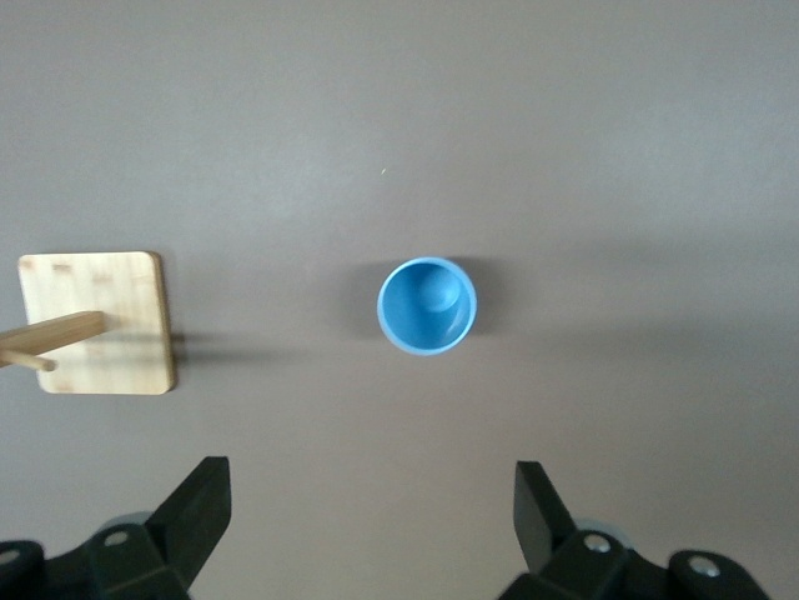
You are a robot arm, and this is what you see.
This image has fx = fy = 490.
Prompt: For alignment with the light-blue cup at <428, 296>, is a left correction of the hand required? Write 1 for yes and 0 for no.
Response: 0

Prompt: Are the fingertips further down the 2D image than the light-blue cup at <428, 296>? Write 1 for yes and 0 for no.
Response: 1.

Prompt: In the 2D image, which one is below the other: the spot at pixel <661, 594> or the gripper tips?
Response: The spot at pixel <661, 594>.

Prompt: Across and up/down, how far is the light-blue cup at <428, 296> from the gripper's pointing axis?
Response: Right by 4 cm, up by 4 cm.

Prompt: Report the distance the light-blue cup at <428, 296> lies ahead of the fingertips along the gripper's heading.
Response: Roughly 33 cm.

